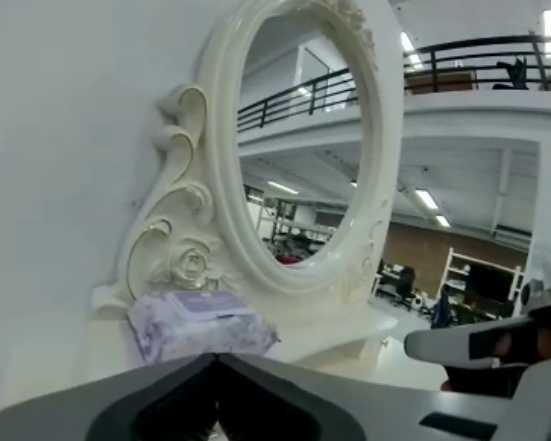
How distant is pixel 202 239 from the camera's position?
11.84 inches

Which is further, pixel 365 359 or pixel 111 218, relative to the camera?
pixel 365 359

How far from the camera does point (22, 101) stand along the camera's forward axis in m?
0.14

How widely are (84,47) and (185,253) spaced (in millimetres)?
294

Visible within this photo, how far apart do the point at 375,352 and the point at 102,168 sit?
2.307 feet

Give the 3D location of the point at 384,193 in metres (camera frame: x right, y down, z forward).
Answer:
(0.311, -0.077, 0.659)

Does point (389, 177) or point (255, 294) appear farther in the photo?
point (389, 177)

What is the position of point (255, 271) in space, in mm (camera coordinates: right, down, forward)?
(-30, 82, 367)

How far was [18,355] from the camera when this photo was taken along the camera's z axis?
152 millimetres

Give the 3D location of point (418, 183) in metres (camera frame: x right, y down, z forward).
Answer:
(2.580, -0.689, 4.065)

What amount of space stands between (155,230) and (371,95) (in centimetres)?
63.5

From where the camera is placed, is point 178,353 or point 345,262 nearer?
point 178,353

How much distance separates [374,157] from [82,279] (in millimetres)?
705

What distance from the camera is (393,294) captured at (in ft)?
18.05

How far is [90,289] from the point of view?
0.758ft

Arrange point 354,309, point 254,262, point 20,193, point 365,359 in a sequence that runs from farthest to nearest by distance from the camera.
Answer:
point 354,309
point 365,359
point 254,262
point 20,193

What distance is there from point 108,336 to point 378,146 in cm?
72.1

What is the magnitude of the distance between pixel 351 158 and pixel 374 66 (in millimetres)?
3621

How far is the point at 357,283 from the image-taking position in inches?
24.92

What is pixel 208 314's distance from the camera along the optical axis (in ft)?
0.72

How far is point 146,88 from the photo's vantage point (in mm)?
249

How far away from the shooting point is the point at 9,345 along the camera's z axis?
14.4cm

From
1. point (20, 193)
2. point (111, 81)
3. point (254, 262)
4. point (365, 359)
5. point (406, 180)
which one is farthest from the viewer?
point (406, 180)
